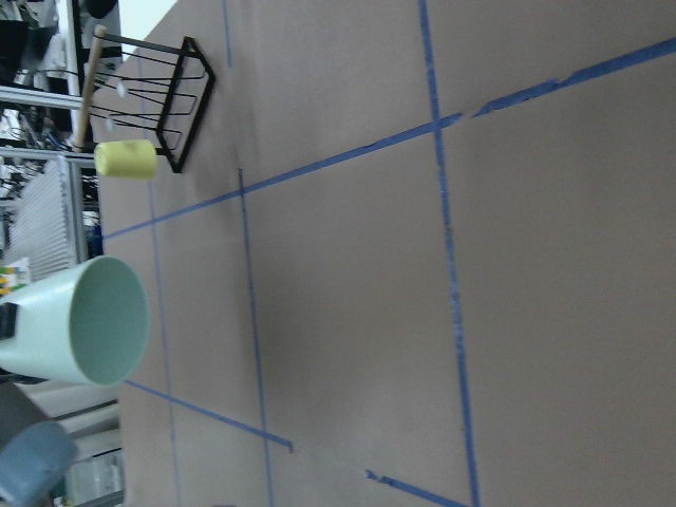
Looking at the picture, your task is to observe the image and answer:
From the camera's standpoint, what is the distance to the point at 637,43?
36.1 cm

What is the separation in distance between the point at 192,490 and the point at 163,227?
1.840ft

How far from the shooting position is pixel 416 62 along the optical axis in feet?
1.697

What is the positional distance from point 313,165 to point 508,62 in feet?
0.965

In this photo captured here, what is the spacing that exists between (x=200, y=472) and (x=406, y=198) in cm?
76.5

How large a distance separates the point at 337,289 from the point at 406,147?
208 mm

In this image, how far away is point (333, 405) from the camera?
657mm

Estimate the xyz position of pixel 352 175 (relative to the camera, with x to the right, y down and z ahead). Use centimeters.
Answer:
(1.6, -9.4, 60.3)

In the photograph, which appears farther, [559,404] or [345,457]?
[345,457]

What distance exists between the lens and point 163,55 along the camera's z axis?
1015 mm

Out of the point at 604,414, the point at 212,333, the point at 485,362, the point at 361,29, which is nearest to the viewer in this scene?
the point at 604,414

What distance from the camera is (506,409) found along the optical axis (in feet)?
1.513

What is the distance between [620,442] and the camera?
38.6 centimetres

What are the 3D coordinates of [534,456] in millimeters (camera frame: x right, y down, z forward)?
(177, 186, 442)

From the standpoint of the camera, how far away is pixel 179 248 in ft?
3.309

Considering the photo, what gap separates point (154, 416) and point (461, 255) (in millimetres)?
966

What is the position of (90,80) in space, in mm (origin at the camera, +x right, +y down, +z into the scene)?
(-419, -288, 820)

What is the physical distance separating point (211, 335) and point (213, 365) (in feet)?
0.190

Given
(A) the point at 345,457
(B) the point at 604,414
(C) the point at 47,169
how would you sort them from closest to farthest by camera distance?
(B) the point at 604,414
(A) the point at 345,457
(C) the point at 47,169

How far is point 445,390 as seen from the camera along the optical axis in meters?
0.513

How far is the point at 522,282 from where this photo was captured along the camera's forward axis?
0.441 metres

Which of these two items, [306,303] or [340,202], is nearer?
[340,202]

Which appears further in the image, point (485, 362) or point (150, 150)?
point (150, 150)
